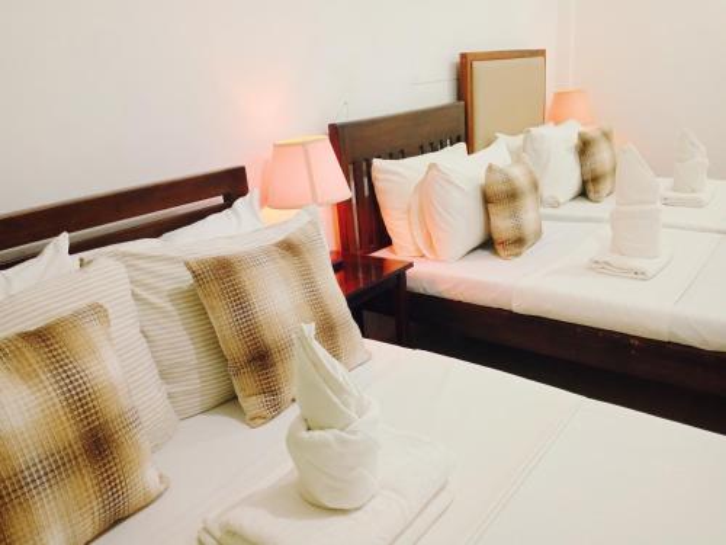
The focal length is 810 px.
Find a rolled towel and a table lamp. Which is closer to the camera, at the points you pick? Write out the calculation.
Rolled towel: at (331, 430), depth ≈ 144.2 cm
Table lamp: at (305, 175), depth ≈ 230.9 cm
Depths: 144.2 < 230.9
Closer to the camera: rolled towel
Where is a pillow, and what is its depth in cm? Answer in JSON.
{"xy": [188, 316], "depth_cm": 180.7}
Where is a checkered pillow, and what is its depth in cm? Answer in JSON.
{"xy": [275, 314], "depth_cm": 179.6}
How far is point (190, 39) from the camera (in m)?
2.186
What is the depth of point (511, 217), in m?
2.589
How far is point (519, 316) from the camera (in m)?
2.380
